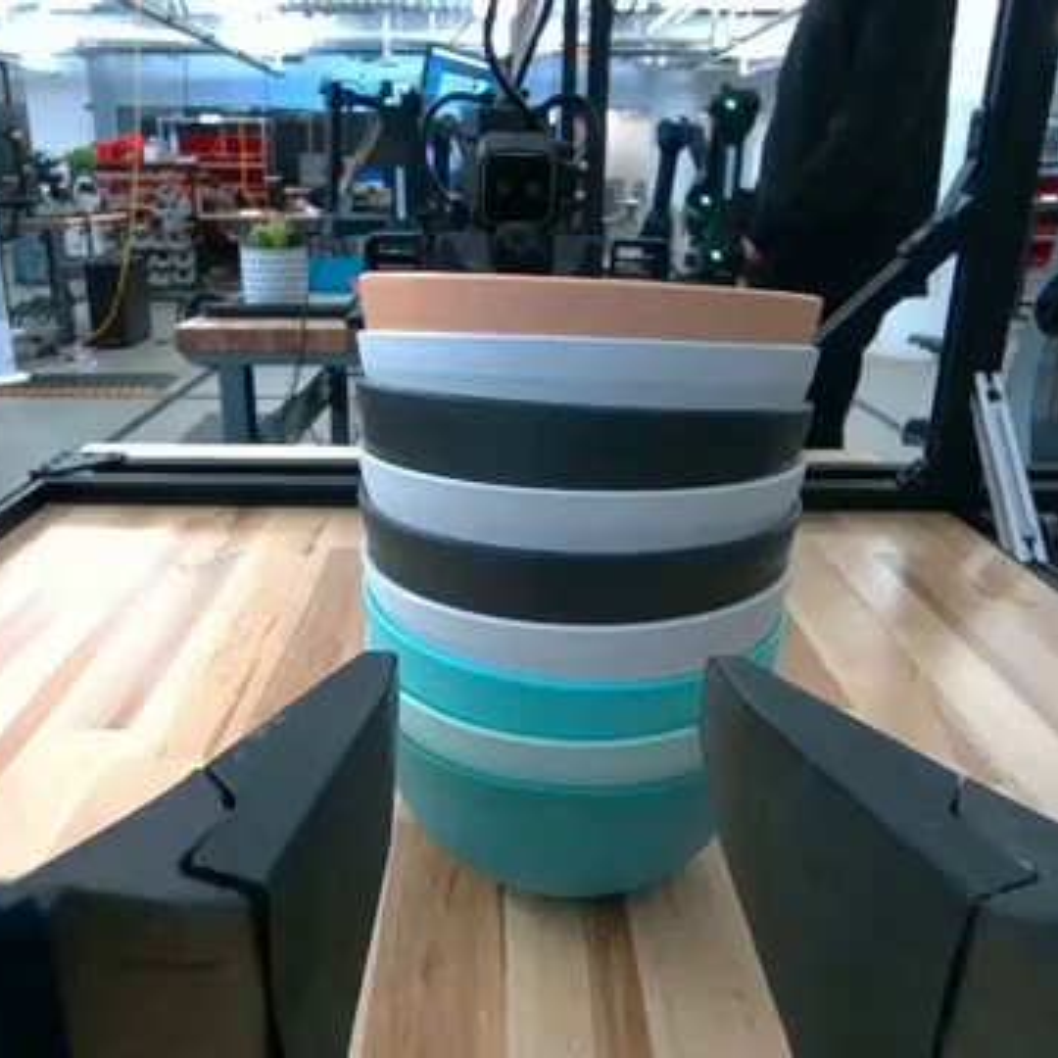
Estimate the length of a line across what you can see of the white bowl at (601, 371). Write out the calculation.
Physical span ≈ 12.5 cm
Edges: (362, 363), (808, 379)
Span in pixels = √((808 − 362)² + (379 − 363)²) = 446 px
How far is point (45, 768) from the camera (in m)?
0.42
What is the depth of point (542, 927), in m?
0.33
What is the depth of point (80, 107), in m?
5.24
